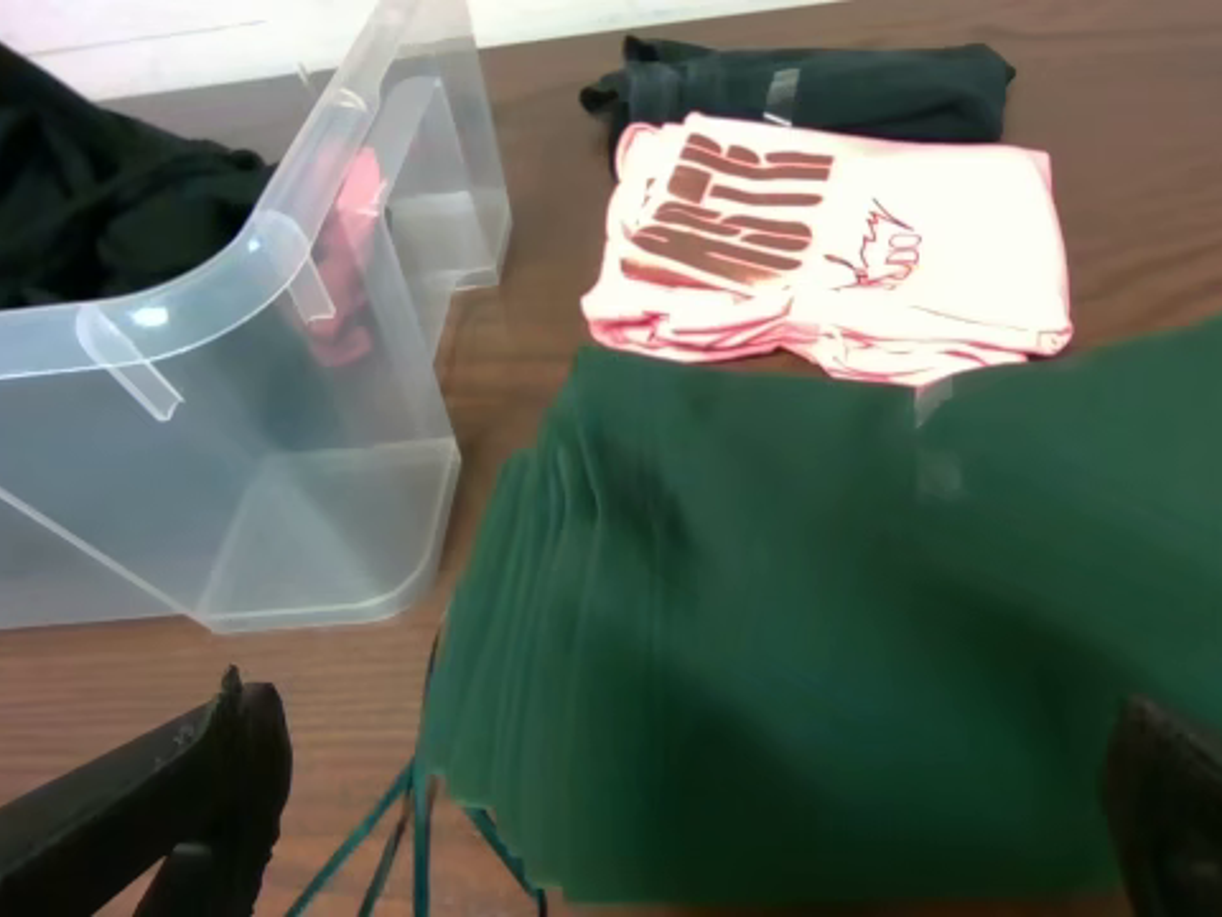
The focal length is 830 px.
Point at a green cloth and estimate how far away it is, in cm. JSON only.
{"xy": [833, 589], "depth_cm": 21.6}
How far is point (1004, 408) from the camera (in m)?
0.247
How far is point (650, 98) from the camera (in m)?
0.406
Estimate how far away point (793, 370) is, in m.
0.310
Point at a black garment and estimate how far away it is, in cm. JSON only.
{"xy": [871, 92], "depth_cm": 38.4}
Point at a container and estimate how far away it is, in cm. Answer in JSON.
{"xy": [166, 457], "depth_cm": 20.0}
